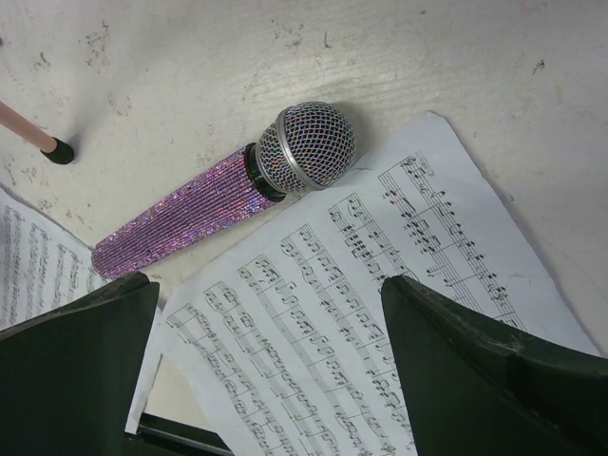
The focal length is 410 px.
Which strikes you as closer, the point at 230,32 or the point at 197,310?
the point at 230,32

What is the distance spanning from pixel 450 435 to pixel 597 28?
198 millimetres

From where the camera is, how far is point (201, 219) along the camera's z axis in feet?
0.881

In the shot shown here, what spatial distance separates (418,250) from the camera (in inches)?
10.04

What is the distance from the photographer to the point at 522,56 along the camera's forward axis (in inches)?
8.23

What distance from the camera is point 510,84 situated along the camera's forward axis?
21.4cm

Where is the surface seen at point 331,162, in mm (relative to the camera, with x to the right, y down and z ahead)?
(14, -35, 222)

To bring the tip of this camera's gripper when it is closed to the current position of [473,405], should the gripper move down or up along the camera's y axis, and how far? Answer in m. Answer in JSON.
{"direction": "down", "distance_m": 0.018}

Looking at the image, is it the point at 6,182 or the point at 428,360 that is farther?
the point at 6,182

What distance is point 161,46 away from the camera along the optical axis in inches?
11.31

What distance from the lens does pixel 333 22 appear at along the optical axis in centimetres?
23.8

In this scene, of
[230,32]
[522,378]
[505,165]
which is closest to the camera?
[522,378]

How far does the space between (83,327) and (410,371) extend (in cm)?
9.0

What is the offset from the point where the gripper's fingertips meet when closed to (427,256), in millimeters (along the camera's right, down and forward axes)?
(87, -1, 105)

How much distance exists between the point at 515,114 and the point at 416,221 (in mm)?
76

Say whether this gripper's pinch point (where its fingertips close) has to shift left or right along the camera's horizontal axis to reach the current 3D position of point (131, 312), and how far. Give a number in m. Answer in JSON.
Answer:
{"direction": "left", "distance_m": 0.039}

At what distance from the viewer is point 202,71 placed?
28.0 centimetres

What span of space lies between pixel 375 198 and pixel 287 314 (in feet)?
0.369

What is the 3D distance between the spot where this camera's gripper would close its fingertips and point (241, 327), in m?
0.193

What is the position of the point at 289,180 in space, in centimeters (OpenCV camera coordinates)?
(-0.8, -2.6, 23.0)

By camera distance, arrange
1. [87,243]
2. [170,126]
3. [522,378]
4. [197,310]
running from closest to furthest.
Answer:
1. [522,378]
2. [170,126]
3. [197,310]
4. [87,243]

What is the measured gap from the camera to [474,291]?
24.8cm

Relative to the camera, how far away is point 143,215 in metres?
0.302

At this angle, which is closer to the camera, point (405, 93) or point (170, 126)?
point (405, 93)

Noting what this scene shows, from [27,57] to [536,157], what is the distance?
15.75 inches

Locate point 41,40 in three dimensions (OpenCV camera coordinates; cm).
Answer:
(-22.2, -15.9, 33.1)

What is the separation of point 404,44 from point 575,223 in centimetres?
13.0
